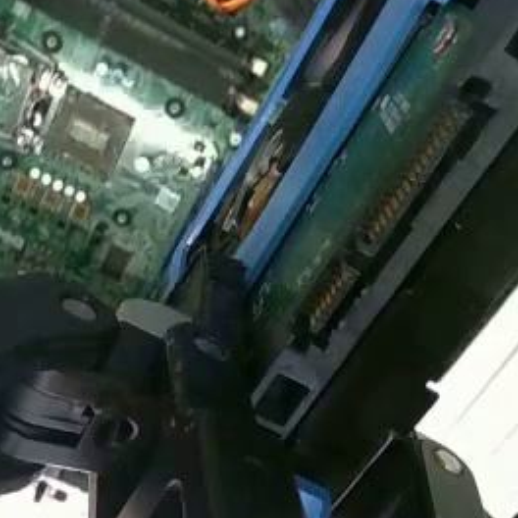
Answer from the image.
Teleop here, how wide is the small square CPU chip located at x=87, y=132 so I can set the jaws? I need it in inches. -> The real-world width of the small square CPU chip located at x=87, y=132 is close to 1.6 inches.
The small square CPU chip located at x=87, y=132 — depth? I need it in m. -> Along the camera's viewing axis, the small square CPU chip located at x=87, y=132 is 0.447 meters out.
